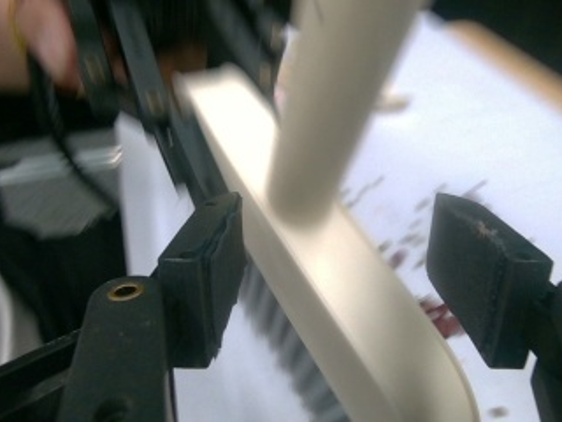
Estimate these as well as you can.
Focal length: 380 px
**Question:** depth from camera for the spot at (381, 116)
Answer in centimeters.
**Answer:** Around 48.4 centimeters.

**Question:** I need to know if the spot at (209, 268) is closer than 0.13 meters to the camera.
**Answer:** yes

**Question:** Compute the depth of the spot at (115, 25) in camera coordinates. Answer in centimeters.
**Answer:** That's 16.2 centimeters.

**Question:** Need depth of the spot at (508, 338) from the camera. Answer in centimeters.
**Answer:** It's 7.4 centimeters away.

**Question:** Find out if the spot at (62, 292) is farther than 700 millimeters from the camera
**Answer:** no

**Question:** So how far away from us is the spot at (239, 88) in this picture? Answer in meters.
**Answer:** About 0.169 meters.

